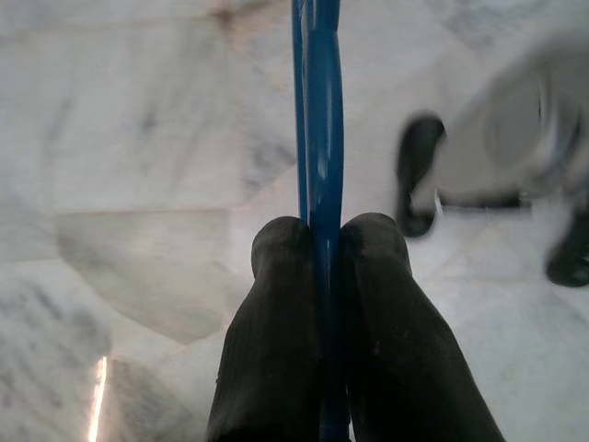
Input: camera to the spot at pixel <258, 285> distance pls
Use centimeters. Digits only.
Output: 7
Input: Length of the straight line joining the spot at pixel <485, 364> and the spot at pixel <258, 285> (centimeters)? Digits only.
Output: 67
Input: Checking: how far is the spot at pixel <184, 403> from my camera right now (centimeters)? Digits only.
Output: 69
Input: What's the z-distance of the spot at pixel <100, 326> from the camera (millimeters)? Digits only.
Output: 687
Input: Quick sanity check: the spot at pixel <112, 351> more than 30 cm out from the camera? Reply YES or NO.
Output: YES
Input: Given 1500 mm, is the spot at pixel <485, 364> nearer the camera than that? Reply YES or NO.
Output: YES
